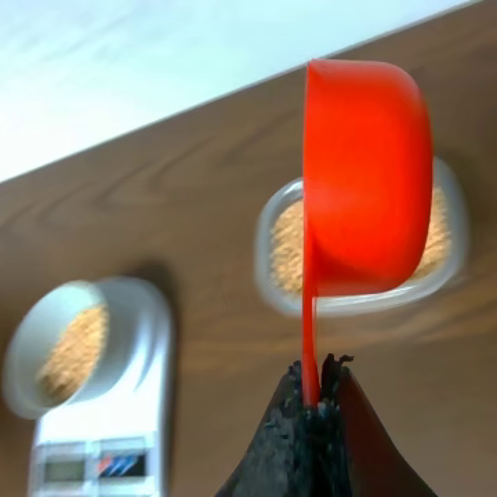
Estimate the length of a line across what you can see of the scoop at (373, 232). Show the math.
Actual span ≈ 2.9 cm
Endpoints: (304, 232), (426, 233)
Span in pixels = √((426 − 304)² + (233 − 232)²) = 122 px
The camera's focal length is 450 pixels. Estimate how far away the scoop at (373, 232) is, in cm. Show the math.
Distance = focal length × actual span / span in pixels = 450 × 2.9 / 122 = 10.7 cm
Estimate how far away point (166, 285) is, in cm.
50.0
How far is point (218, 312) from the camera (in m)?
0.458
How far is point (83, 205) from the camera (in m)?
0.616
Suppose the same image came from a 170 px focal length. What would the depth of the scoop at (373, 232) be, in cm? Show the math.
Distance = focal length × actual span / span in pixels = 170 × 2.9 / 122 = 4.0 cm
